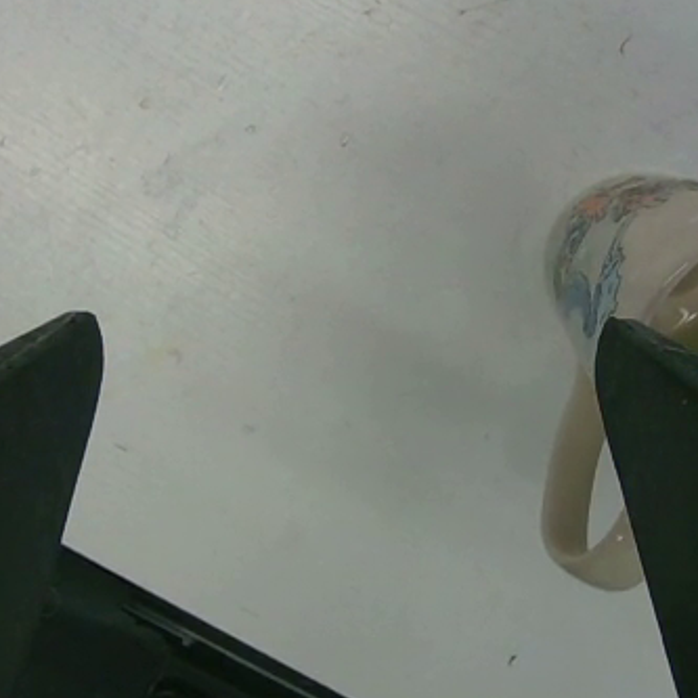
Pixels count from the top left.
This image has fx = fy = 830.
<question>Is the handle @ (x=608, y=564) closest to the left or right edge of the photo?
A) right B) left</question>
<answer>A</answer>
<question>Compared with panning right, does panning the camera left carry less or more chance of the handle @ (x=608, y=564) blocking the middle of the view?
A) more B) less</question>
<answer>B</answer>
